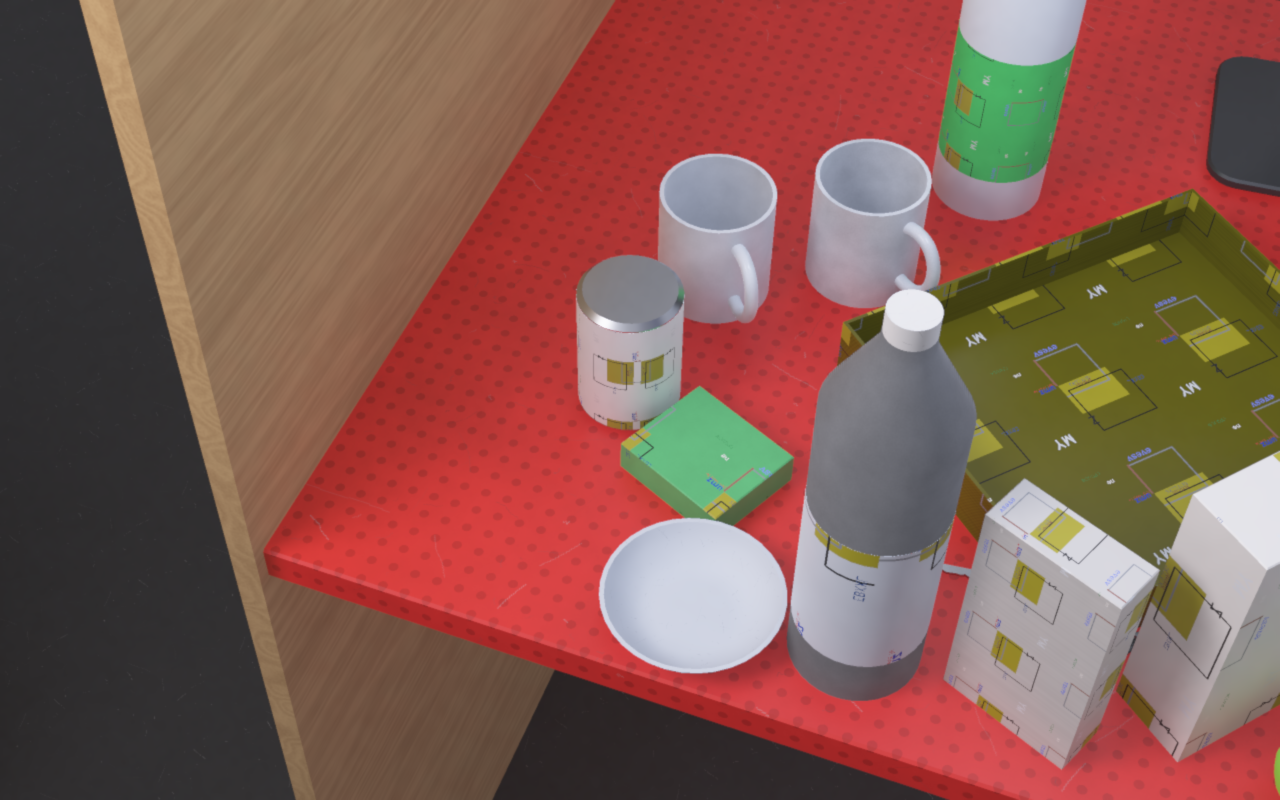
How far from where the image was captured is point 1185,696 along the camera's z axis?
107.4 centimetres

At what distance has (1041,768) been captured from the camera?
1.107m

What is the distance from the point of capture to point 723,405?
1266mm

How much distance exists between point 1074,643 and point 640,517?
0.329m

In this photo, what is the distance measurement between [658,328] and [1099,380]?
0.345 metres

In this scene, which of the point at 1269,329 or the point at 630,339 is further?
the point at 1269,329

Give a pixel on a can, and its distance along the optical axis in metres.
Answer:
(629, 340), 1.208 metres

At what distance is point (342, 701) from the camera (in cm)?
144.4

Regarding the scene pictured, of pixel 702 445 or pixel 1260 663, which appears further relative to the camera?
pixel 702 445

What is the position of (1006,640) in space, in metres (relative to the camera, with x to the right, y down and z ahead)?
(0.219, 0.144, 1.072)

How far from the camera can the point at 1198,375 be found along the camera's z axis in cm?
132.1

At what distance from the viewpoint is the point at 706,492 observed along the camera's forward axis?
47.80 inches

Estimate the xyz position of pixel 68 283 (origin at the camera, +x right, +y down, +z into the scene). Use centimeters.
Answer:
(-80.6, -16.4, 252.8)

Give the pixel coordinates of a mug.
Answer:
(718, 256)

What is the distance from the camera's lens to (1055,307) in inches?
53.76

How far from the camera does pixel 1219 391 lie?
131.1 centimetres

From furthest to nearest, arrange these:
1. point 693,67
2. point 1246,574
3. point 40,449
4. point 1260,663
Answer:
point 40,449
point 693,67
point 1260,663
point 1246,574

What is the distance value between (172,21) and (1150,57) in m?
0.956

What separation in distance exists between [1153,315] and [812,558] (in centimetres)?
44.5
